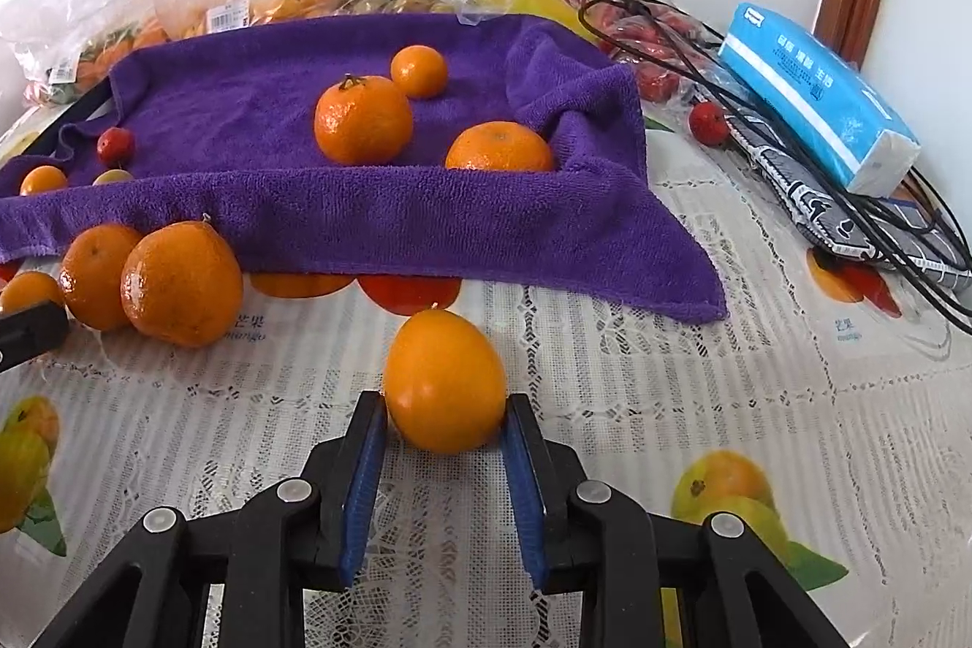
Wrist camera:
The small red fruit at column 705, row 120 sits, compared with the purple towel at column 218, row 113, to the right in the photo.
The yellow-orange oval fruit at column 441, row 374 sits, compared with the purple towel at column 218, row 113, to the right in the photo.
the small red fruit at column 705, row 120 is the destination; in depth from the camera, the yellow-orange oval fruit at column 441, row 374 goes farther
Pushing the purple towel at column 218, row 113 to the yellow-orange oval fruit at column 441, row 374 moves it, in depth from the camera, closer
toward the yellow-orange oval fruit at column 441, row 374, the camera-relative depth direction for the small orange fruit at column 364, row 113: closer
